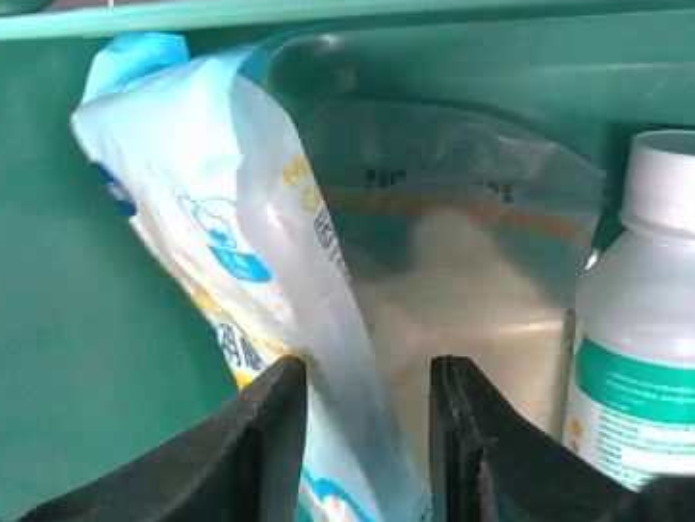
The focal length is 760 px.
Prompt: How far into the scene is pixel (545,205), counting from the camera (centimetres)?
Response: About 18.3 centimetres

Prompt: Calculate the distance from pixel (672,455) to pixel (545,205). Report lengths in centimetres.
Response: About 6.5 centimetres

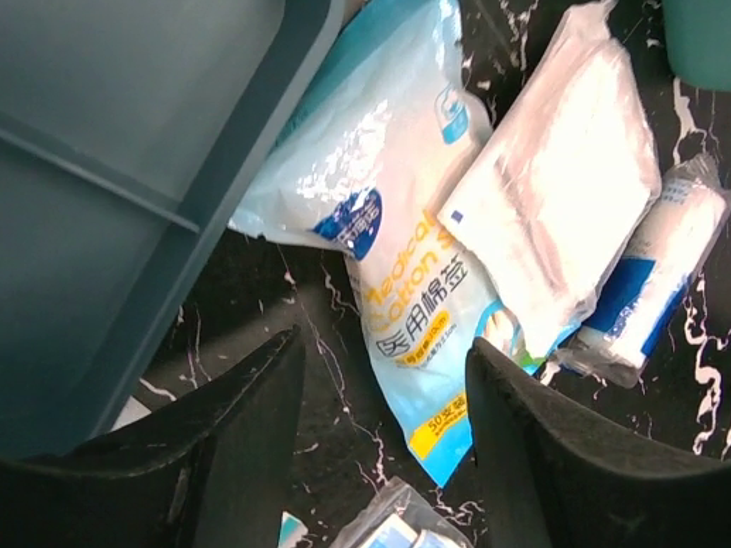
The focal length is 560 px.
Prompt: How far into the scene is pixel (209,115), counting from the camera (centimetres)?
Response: About 15.0 centimetres

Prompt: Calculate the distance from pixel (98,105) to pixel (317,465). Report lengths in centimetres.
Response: About 14.2 centimetres

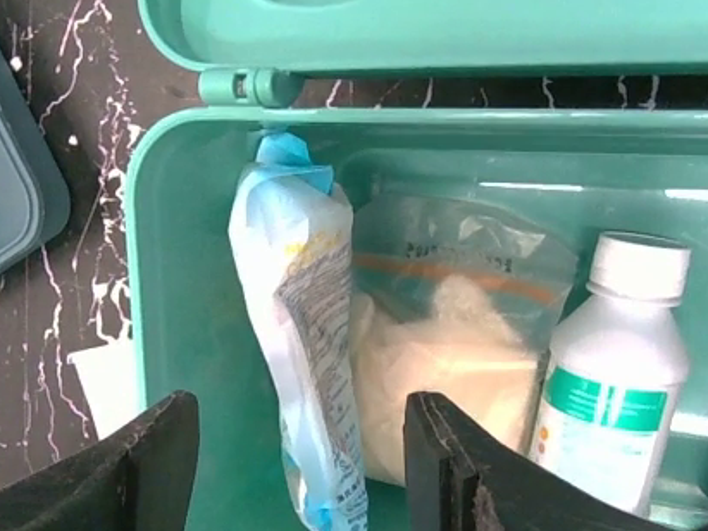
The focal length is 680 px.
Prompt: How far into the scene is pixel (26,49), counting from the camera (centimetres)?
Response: About 33.2 centimetres

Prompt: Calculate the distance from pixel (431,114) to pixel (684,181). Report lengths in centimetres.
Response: About 13.6 centimetres

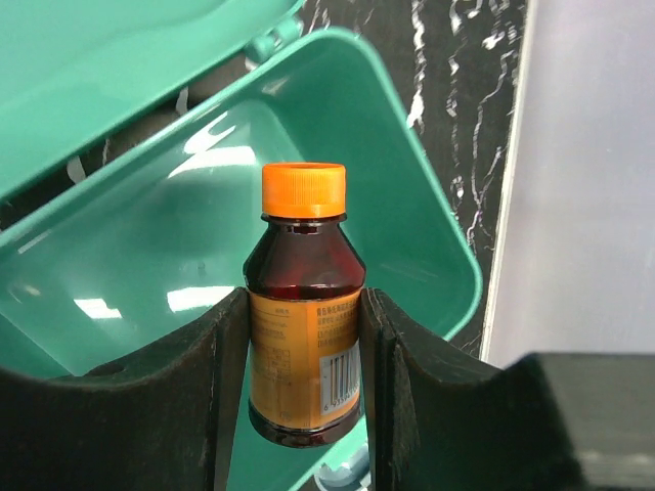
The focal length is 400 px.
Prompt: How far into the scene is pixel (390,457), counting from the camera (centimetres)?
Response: About 9.7 centimetres

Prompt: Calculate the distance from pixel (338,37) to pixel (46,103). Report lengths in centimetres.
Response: About 10.7 centimetres

